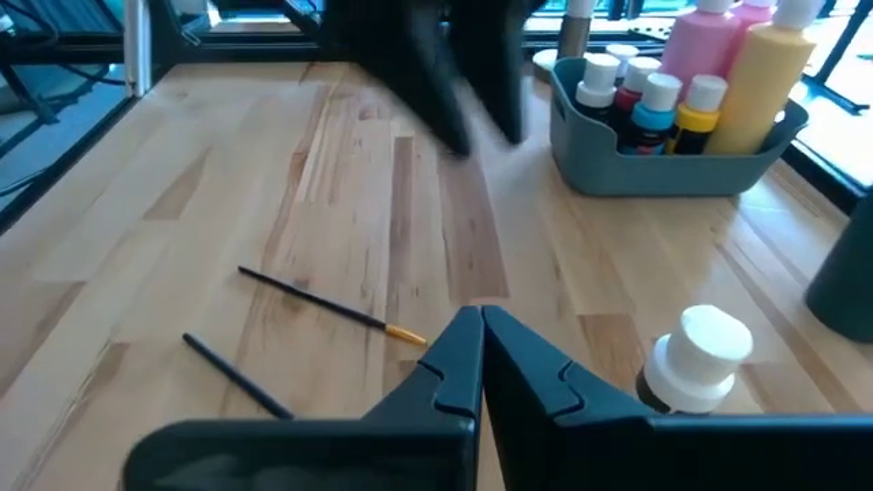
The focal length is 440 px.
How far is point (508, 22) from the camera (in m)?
0.198
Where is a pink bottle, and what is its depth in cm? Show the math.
Position in the image: (704, 27)
Endpoints: (670, 35), (725, 57)
Span in pixels = √((725 - 670)² + (57 - 35)²) = 59 px
Actual span ≈ 4.7 cm
Depth = focal length · actual span / span in pixels = 440 · 4.7 / 59 = 35.1 cm
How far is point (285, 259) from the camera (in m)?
0.343
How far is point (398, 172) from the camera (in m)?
0.435
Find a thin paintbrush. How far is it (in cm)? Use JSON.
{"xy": [392, 329], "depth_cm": 29.5}
